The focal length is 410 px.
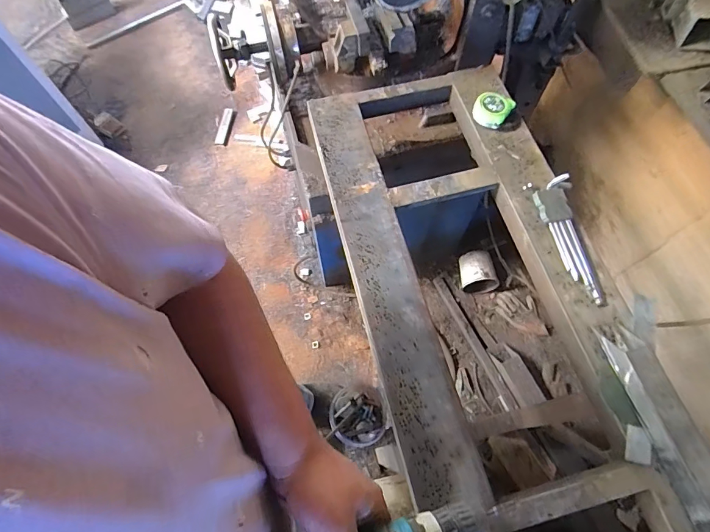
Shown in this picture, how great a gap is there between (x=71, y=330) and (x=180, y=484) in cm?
10.3

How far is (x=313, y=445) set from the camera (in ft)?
1.204

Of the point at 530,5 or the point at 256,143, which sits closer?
the point at 530,5

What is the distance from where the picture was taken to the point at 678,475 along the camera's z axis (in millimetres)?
502

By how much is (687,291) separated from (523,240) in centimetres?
66.4

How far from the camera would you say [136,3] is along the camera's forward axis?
2.048 m

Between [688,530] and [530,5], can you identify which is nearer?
[688,530]

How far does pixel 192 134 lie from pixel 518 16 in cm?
140.1

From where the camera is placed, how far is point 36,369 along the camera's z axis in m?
0.171

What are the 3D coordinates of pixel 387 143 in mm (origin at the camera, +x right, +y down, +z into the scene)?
(76, -289, 959)

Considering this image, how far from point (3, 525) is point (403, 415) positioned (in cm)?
46.7

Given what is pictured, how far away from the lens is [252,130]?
178.5 cm

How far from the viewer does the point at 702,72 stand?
82.2 centimetres

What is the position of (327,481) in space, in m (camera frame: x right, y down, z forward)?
(-0.024, 0.187, 0.353)

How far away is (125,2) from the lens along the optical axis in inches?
82.10

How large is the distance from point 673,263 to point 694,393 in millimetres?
342

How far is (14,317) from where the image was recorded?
0.552ft

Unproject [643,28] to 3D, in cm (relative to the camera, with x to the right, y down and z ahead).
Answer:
(61.0, -50.3, 86.1)

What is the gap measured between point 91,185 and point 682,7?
1.114m

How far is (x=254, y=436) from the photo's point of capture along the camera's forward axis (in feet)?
1.200

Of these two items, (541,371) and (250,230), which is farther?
(250,230)

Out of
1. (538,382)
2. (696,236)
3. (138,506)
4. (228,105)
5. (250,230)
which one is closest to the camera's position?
(138,506)

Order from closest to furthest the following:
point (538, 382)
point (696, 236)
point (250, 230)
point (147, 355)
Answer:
point (147, 355) < point (696, 236) < point (538, 382) < point (250, 230)
